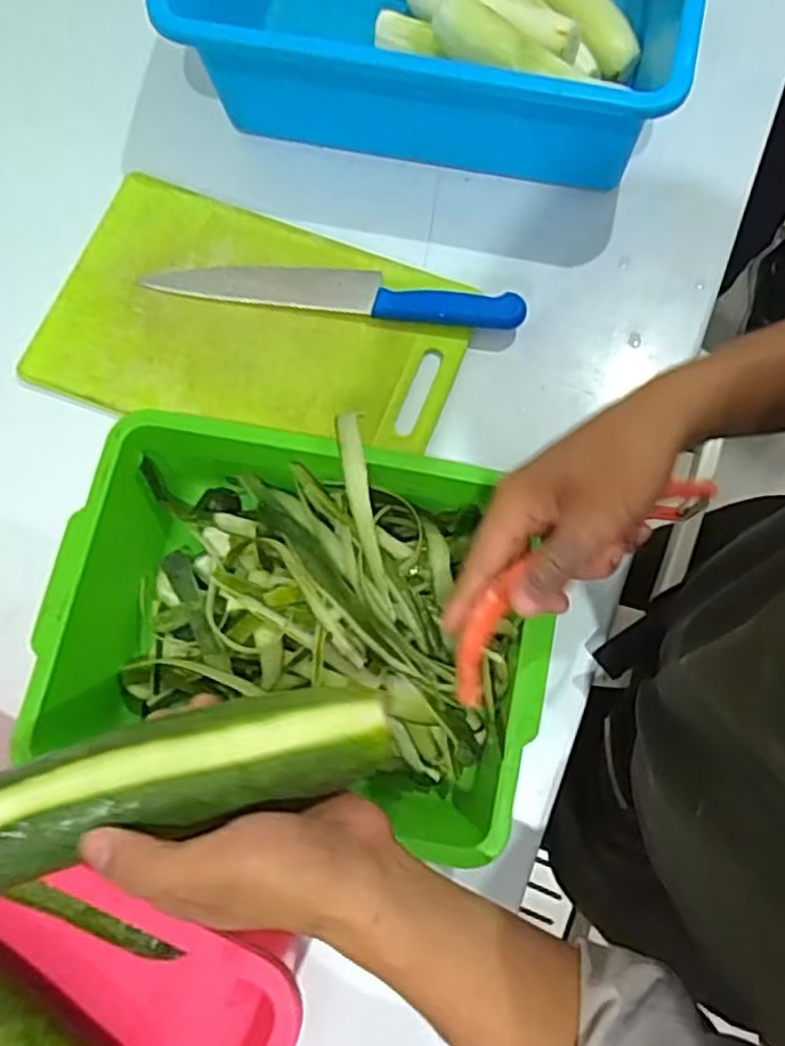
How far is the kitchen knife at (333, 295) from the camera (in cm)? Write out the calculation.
Edge pixels: (148, 276), (526, 317)
Real size across the line of sight: about 31.2 cm
Size in the image = sqrt((526 - 148)^2 + (317 - 276)^2) = 380 px
Focal length: about 720 px
Depth = focal length * real size / size in the image = 720 * 31.2 / 380 = 59.1 cm
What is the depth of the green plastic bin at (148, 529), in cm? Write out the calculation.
Edge pixels: (52, 566), (545, 688)
Real size across the line of sight: about 34.1 cm
Size in the image = sqrt((545 - 52)^2 + (688 - 566)^2) = 508 px
Depth = focal length * real size / size in the image = 720 * 34.1 / 508 = 48.3 cm
